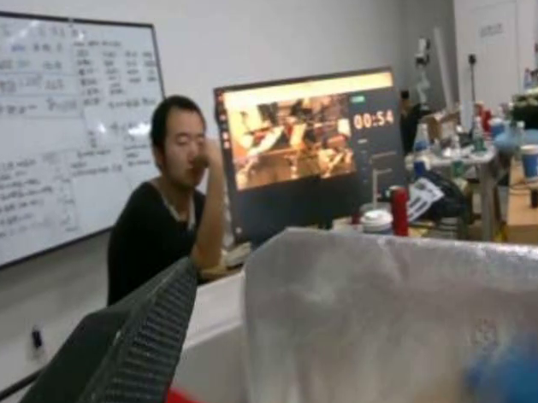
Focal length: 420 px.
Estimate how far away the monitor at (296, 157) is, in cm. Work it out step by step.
Real size ≈ 60.8 cm
Opposite edges: (226, 166), (401, 145)
Size in pixels = √((401 − 226)² + (166 − 145)²) = 176 px
Depth = focal length × real size / size in pixels = 420 × 60.8 / 176 = 145.1 cm
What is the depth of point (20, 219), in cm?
202.5
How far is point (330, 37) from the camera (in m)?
4.58
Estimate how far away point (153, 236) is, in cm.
157.2
